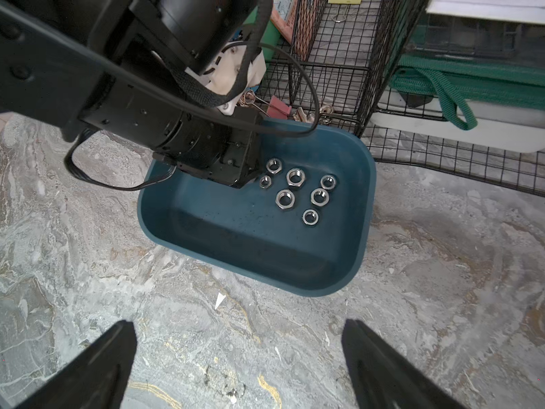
What distance separates point 107,362 from the camera? Use mm.
70 mm

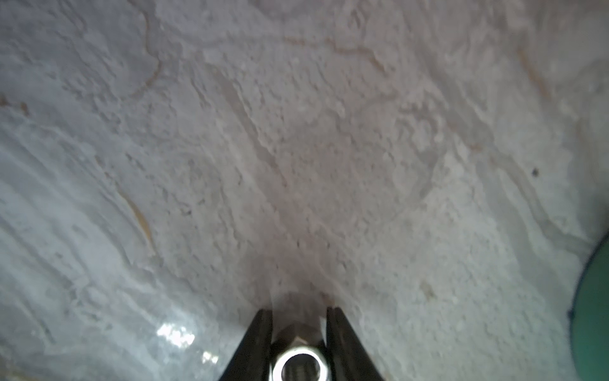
What distance separates point 94,172 from the camera? Use mm.
84 mm

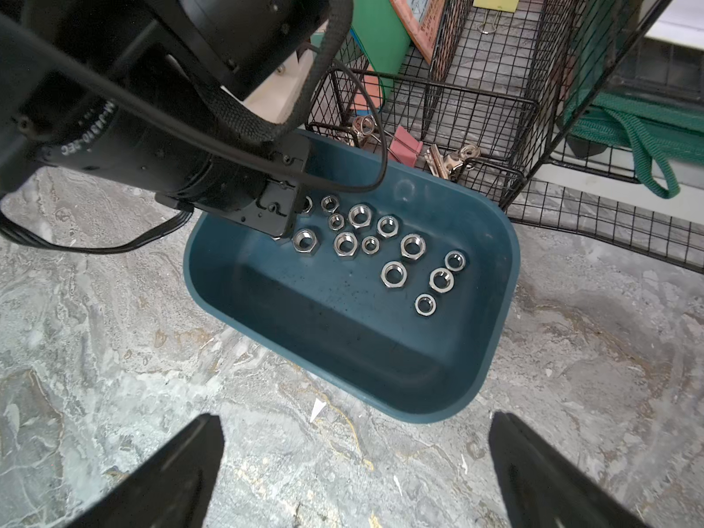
What distance separates the clips at 405,143 from the camera? Use mm.
298 mm

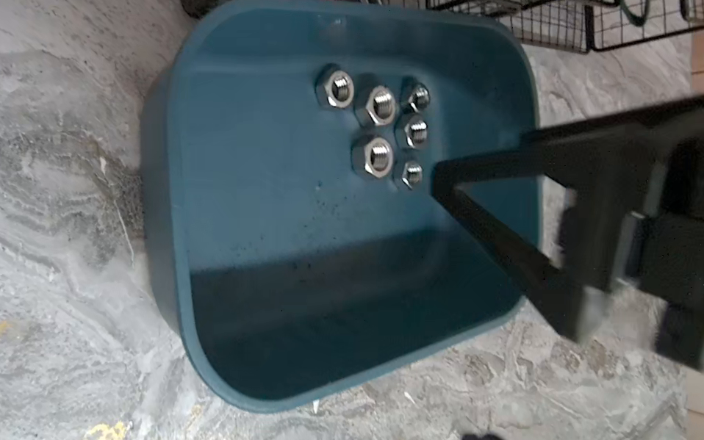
What distance separates point 624,53 from the camera? Use mm.
547 mm

